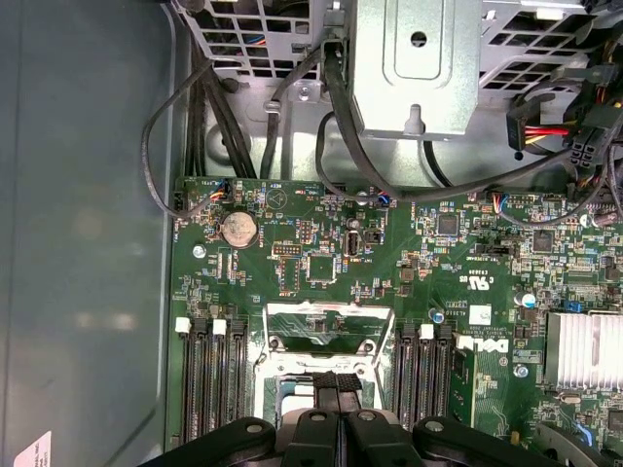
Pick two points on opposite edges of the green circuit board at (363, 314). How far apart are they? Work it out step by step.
True size ≈ 22.5 cm
Opposite edges: (170, 313), (546, 315)
Size in pixels = √((546 - 170)² + (315 - 313)²) = 376 px
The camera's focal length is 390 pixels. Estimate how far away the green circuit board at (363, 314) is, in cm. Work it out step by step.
Distance = focal length · true size / size in pixels = 390 · 22.5 / 376 = 23.3 cm
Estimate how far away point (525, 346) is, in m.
0.23
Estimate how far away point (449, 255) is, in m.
0.23
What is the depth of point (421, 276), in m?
0.23
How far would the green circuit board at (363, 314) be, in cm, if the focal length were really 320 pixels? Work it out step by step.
Distance = focal length · true size / size in pixels = 320 · 22.5 / 376 = 19.1 cm
